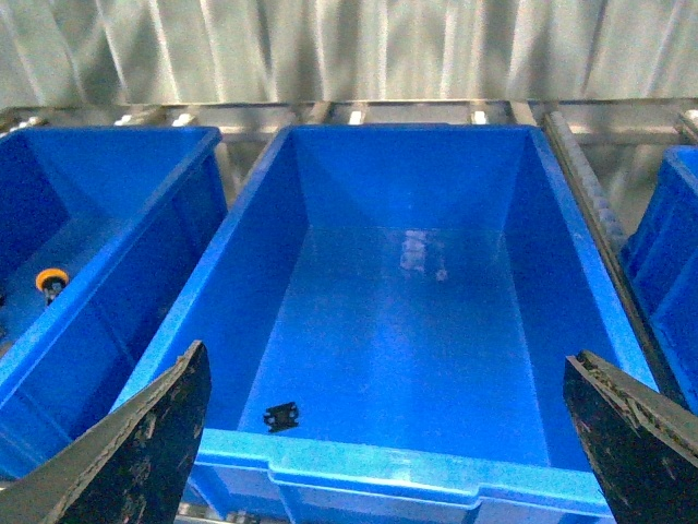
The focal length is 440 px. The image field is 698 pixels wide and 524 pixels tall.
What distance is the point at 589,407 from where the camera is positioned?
89mm

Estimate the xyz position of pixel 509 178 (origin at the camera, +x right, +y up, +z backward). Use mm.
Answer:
(236, 130, -636)

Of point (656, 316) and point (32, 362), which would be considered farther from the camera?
point (656, 316)

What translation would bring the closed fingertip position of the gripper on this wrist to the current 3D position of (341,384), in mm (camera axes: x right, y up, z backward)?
(-16, -109, -384)

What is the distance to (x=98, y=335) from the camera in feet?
1.324

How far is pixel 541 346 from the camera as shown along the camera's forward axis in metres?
0.465

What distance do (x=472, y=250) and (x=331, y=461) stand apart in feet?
1.606

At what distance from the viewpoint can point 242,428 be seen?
0.449m

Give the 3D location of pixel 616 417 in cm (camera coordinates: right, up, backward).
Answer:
(5.0, -2.8, -8.1)

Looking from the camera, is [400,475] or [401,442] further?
[401,442]

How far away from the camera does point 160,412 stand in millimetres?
78

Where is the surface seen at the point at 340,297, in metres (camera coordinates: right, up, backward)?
(-0.012, -0.042, -0.598)

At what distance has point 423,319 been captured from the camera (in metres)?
0.559

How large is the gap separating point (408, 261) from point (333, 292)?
0.127 meters

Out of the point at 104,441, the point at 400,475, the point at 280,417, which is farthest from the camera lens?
the point at 280,417

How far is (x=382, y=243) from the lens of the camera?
2.258 ft

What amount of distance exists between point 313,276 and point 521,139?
351mm

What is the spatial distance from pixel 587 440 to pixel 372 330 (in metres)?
0.463

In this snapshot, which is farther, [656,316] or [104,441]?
[656,316]

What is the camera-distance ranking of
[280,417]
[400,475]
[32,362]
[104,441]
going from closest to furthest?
[104,441]
[400,475]
[32,362]
[280,417]

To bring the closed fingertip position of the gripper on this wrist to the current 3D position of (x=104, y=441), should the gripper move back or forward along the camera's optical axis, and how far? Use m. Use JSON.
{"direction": "back", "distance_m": 0.031}

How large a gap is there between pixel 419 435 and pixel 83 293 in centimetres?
34.6

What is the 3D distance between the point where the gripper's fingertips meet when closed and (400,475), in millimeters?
159

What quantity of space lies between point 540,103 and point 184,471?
1.121 m

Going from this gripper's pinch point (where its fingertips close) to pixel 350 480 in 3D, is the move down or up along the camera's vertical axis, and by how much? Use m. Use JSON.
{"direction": "down", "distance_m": 0.094}

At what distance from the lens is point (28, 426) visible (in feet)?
1.110

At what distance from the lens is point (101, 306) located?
1.325 feet
